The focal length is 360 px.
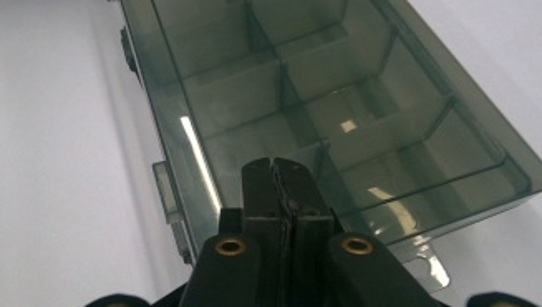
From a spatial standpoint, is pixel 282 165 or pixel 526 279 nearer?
pixel 282 165

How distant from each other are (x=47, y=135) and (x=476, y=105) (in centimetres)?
23.0

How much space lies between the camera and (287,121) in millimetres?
207

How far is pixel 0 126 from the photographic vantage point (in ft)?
0.704

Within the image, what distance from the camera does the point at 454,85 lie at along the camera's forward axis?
6.48 inches

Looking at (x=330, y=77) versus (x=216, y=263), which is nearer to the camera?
(x=216, y=263)

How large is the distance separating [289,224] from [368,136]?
0.098 metres

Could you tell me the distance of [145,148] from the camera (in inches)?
8.05

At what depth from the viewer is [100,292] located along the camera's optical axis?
6.61 inches

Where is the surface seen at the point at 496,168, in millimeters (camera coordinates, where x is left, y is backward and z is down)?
(-87, -147, 6)

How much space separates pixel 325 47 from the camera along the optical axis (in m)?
0.179

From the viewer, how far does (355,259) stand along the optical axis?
0.225 ft

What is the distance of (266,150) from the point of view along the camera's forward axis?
20.0 centimetres

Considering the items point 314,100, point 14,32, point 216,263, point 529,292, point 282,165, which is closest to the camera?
point 216,263

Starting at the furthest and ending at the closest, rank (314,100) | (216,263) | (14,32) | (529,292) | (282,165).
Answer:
1. (14,32)
2. (314,100)
3. (529,292)
4. (282,165)
5. (216,263)

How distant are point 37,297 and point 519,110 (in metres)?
0.271

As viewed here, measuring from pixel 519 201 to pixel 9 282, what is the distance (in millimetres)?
234

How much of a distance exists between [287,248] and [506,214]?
0.486 ft

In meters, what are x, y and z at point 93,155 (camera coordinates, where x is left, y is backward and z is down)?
(0.104, -0.203, 0.001)

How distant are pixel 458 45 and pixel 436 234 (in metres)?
0.133

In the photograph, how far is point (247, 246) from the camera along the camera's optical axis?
0.237 feet

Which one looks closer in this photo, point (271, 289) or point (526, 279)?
point (271, 289)

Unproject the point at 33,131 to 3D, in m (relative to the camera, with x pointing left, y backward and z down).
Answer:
(0.148, -0.212, -0.014)
